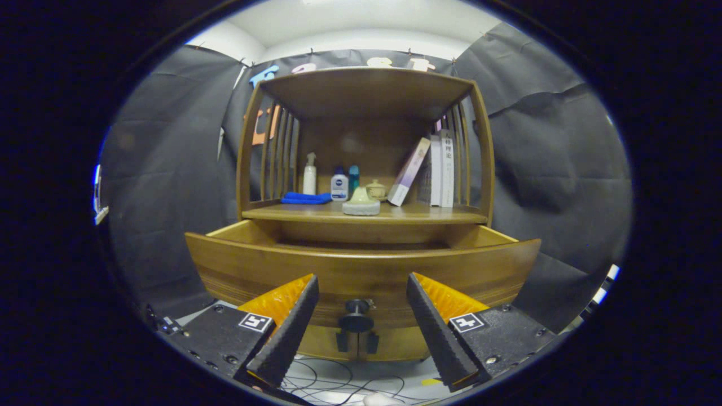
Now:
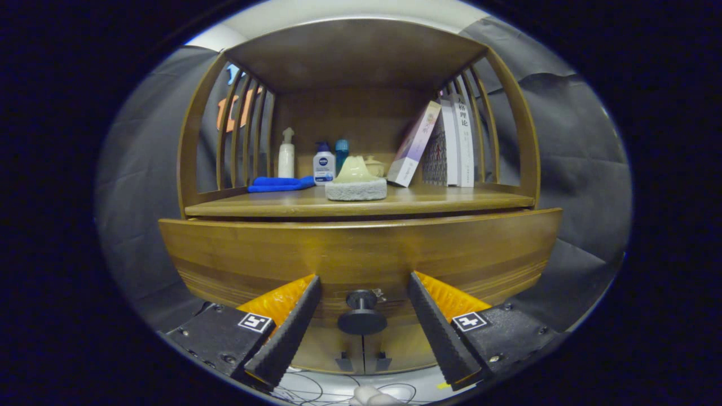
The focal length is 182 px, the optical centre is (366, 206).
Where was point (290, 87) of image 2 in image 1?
[313, 115]
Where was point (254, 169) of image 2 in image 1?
[284, 183]
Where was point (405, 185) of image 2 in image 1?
[398, 205]
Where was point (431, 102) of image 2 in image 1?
[422, 139]
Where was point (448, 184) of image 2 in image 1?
[432, 204]
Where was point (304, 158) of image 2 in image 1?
[323, 178]
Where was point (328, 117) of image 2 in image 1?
[344, 145]
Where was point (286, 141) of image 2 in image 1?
[310, 163]
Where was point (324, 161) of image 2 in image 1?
[339, 182]
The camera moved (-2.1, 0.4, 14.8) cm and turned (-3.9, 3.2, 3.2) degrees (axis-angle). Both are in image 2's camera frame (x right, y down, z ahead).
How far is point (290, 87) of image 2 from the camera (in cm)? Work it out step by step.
In image 1: (313, 115)
Lens distortion: too large to triangulate
Depth ≈ 41.1 cm
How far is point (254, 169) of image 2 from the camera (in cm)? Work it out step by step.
In image 1: (284, 183)
Lens distortion: too large to triangulate
Depth ≈ 40.2 cm
